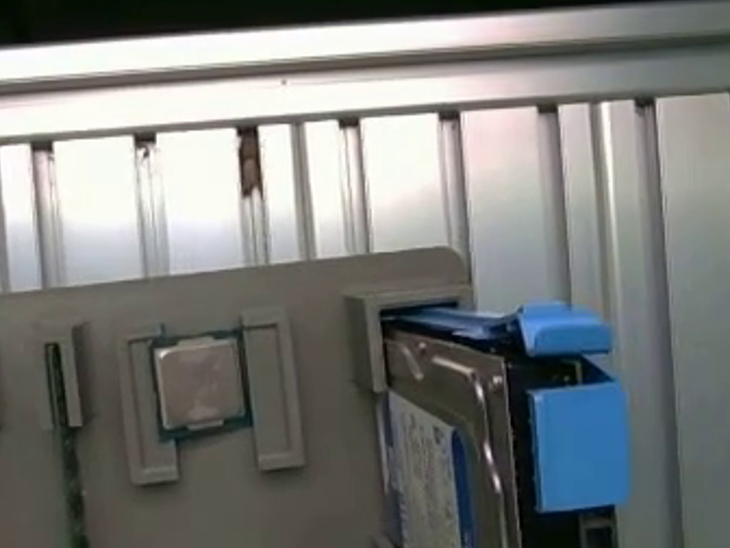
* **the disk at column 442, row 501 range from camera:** 24 cm
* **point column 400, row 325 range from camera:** 29 cm
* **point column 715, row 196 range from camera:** 37 cm
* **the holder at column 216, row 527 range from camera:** 32 cm
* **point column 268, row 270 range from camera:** 33 cm
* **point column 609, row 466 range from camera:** 19 cm
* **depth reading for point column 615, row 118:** 36 cm
